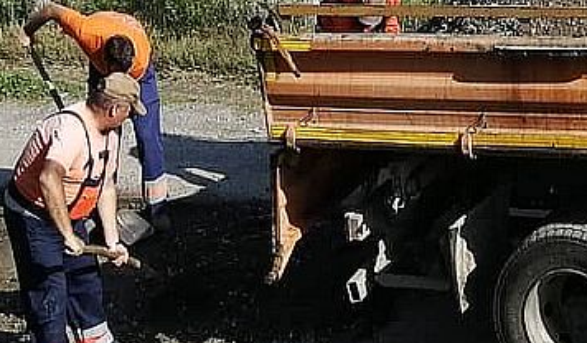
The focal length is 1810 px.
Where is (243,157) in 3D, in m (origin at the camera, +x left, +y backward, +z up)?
(0.30, -10.78, 0.08)

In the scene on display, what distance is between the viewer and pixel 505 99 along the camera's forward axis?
21.4 ft

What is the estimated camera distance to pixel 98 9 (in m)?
14.2

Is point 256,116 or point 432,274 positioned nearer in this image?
point 432,274

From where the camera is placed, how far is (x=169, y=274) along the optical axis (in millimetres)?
8798

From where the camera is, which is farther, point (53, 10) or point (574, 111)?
point (53, 10)

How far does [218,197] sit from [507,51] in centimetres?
382

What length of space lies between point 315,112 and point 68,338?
4.85ft

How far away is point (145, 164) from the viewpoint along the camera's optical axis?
9439 millimetres

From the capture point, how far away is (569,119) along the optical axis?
643cm

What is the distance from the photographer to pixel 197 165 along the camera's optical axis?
10706 mm

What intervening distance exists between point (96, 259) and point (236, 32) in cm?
599

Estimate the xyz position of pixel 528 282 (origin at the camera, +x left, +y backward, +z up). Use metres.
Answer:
(-0.88, -6.78, -0.42)

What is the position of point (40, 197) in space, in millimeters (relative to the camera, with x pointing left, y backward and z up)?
(995, -7161, -100)

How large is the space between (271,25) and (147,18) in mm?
7147

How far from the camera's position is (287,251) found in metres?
7.22

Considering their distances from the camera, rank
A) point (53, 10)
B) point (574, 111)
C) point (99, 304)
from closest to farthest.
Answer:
point (574, 111)
point (99, 304)
point (53, 10)

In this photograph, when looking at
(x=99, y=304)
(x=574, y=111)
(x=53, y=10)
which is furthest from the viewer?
(x=53, y=10)

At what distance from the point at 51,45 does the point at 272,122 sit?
282 inches

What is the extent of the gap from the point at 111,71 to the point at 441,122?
8.91ft

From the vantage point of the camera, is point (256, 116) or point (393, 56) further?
point (256, 116)

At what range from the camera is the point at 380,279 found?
7.19m

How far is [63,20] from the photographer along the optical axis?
30.7 ft
